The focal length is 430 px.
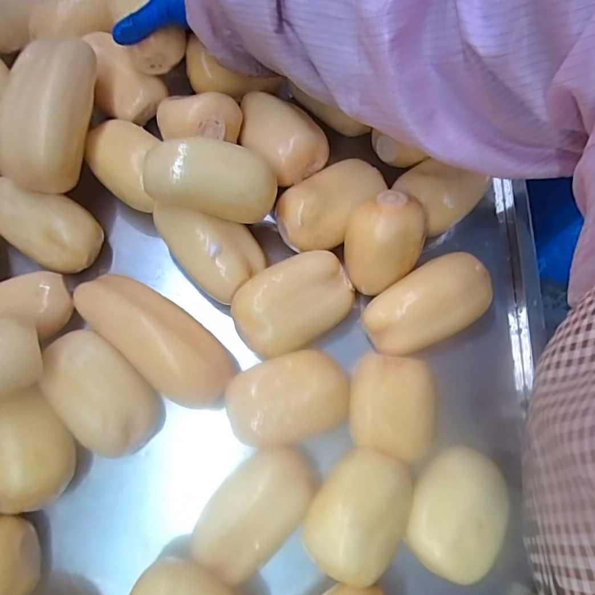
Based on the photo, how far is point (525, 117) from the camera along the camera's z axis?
0.921 ft

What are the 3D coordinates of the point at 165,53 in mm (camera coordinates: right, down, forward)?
(-148, -272, 481)

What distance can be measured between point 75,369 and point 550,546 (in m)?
0.40

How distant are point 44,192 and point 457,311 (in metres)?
0.45

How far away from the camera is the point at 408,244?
42.2 cm

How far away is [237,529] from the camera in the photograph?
372 millimetres

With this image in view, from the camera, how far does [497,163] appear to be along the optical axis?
1.104 ft

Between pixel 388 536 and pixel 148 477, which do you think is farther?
pixel 148 477

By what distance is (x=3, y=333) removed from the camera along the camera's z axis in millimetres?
376

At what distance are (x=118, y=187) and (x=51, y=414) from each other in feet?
0.80

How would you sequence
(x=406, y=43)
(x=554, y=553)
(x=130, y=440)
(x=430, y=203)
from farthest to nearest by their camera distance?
(x=430, y=203), (x=130, y=440), (x=406, y=43), (x=554, y=553)

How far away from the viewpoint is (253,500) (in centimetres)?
37.7

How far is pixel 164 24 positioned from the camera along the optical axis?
448 mm

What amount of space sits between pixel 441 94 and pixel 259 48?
0.585ft

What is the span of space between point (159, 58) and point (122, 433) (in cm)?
40.6

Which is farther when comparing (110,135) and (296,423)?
(110,135)

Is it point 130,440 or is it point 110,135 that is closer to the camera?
point 130,440

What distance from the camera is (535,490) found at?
247 millimetres

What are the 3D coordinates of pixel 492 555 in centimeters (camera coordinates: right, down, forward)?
(17.1, 22.7, 37.8)

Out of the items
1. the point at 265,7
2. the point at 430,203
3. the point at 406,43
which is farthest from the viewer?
the point at 430,203

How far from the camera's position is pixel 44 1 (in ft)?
1.66

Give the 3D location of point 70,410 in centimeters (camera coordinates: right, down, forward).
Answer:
(-20.8, 10.3, 39.4)

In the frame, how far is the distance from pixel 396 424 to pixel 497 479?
0.399 ft
